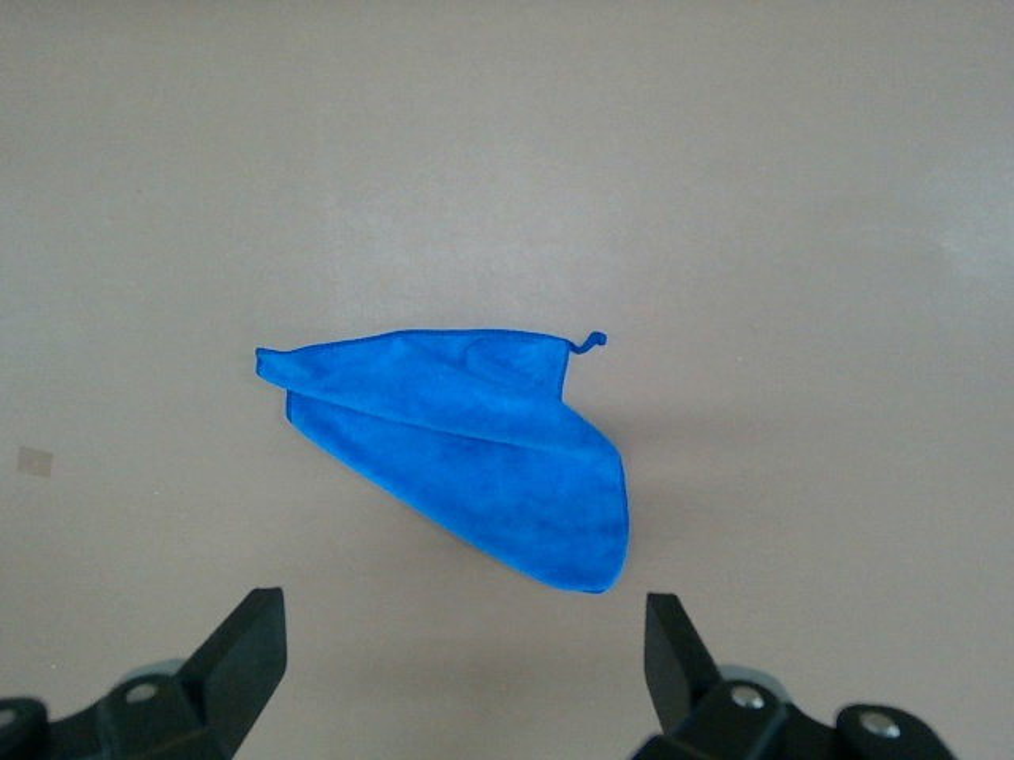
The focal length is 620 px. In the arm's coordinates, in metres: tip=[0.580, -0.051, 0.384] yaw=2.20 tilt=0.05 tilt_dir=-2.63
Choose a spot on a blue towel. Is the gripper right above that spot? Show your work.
Blue towel: pixel (452, 418)
Where the gripper would land: (492, 422)
Offset right in the image ≈ -0.036 m
Offset up in the image ≈ 0.004 m
Image right, in the arm's axes = (cos(yaw), sin(yaw)) = (cos(2.20), sin(2.20)) = (-0.589, 0.808)
Image up, in the arm's axes = (-sin(yaw), cos(yaw)) = (-0.808, -0.589)
Move = offset right * image right + offset up * image up = -0.036 * (-0.589, 0.808) + 0.004 * (-0.808, -0.589) = (0.018, -0.031) m
Target = tip + move = (0.580, -0.051) + (0.018, -0.031) = (0.598, -0.082) m
Length of the move = sqrt(0.018^2 + (-0.031)^2) = 0.036 m
Lined up (within 0.02 m)? 0.036 >= 0.02, so no
